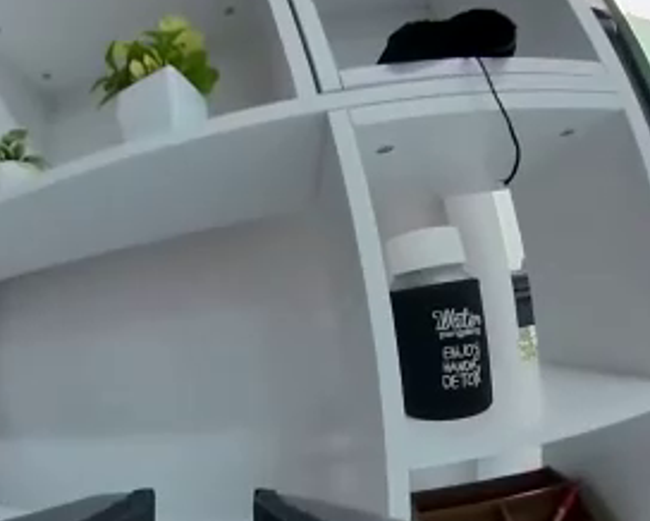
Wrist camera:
Q1. whether point (34, 170) is farther from the viewer than point (297, 452)
True or false?
A1. False

Q2. closer to camera: point (369, 424) or point (168, 292)?
A2. point (369, 424)

Q3. Which of the two, point (299, 402) or point (469, 137), is further from the camera?
A3. point (299, 402)

Q4. How far off is point (297, 452) from point (469, 137), in m?
A4. 0.479

Q5. point (232, 362) further than 0.4 metres from cam
True or false?
A5. True

